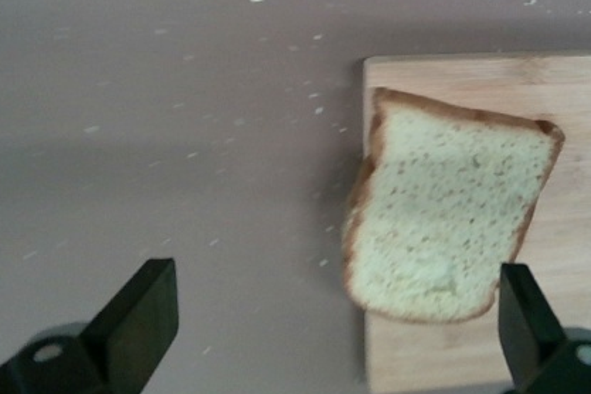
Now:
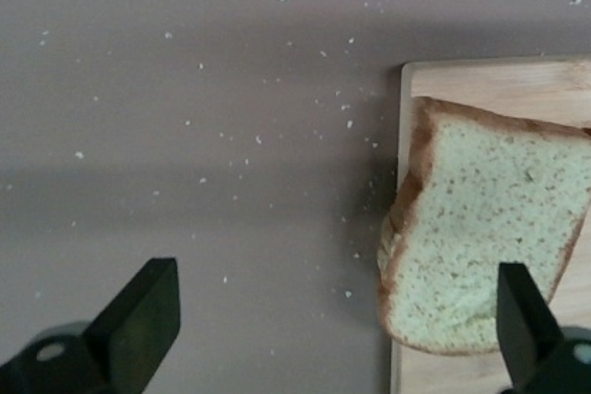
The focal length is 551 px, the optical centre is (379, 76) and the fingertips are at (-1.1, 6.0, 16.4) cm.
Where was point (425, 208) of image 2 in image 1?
[378, 186]
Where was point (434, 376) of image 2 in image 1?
[401, 343]
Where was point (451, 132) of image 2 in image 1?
[400, 119]
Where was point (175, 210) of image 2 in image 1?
[170, 179]
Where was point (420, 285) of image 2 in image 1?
[377, 256]
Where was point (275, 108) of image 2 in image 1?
[253, 95]
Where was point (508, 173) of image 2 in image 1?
[456, 158]
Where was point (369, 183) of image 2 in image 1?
[339, 163]
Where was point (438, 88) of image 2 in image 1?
[394, 80]
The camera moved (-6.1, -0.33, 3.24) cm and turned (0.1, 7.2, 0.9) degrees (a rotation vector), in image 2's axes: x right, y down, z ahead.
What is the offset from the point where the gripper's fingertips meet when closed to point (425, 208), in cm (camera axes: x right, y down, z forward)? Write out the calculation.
Same point in image 1: (378, 186)
Lens distortion: small
With the camera's turn undone = (378, 186) rotated by (-0.1, -7.2, -0.9) degrees = (310, 188)
Disparity in x = 310 - 425 = -115 px
Pixels from centre = 310 - 379 = -69 px
Depth = (focal length * move right - pixels from centre * move ahead) / disparity = (551 * (-6.1) - (-69) * 3.24) / (-115) = (-3361.1 - (-223.56)) / (-115) = -3137.54 / (-115) = 27.3 cm
Right of the camera = (x - centre x) * depth / focal length = (425 - 379) * 27.3 / 551 = 2.3 cm
Down from the camera = (y - centre y) * depth / focal length = (208 - 76) * 27.3 / 551 = 6.5 cm
Offset = (right, down, depth) - fingertips = (2.3, 6.5, 27.3) - (-1.1, 6.0, 16.4) = (3.4, 0.5, 10.9) cm
Between the fingers? no
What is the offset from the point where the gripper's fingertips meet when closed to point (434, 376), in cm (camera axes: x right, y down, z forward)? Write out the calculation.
Same point in image 1: (401, 343)
Lens distortion: small
With the camera's turn undone = (401, 343) rotated by (-0.1, -7.2, -0.9) degrees = (336, 345)
Disparity in x = 336 - 434 = -98 px
Pixels from centre = 336 - 379 = -43 px
Depth = (focal length * move right - pixels from centre * move ahead) / disparity = (551 * (-6.1) - (-43) * 3.24) / (-98) = (-3361.1 - (-139.32)) / (-98) = -3221.78 / (-98) = 32.9 cm
Right of the camera ~ 3.3 cm
Down from the camera ~ 18.1 cm
Offset = (right, down, depth) - fingertips = (3.3, 18.1, 32.9) - (-1.1, 6.0, 16.4) = (4.4, 12.1, 16.5) cm
Between the fingers? no
